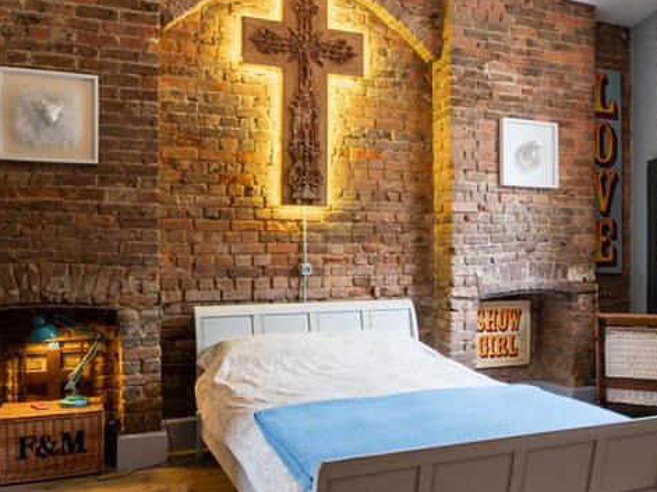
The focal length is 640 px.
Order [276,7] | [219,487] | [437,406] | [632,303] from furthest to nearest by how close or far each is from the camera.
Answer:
1. [632,303]
2. [276,7]
3. [219,487]
4. [437,406]

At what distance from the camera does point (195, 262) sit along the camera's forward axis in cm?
428

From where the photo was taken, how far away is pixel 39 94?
3710 millimetres

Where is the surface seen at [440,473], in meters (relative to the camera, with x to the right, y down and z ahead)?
(0.40, 0.82, 2.26)

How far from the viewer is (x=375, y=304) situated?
458 cm

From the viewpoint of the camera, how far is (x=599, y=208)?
5509mm

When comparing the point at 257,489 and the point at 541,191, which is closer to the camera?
the point at 257,489

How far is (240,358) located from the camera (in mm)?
3749

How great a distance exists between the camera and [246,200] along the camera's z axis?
4412mm

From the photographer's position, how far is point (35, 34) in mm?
3737

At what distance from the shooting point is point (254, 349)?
3844mm

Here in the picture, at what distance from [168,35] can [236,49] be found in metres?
0.46

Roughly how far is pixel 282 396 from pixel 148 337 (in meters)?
1.15

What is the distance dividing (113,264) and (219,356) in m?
0.84

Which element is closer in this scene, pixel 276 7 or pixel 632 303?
pixel 276 7

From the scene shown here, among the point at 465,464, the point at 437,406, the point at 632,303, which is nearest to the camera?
the point at 465,464

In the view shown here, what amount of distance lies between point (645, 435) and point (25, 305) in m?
3.28

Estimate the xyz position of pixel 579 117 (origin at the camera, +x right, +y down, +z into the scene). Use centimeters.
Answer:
(204, -104, 513)

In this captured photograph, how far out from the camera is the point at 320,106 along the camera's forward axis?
14.9 ft

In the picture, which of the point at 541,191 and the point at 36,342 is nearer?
the point at 36,342

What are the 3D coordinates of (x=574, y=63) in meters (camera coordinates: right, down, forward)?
(1.99, -1.48, 5.12)

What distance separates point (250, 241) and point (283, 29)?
1506 mm

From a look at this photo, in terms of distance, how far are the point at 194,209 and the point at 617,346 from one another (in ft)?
10.6
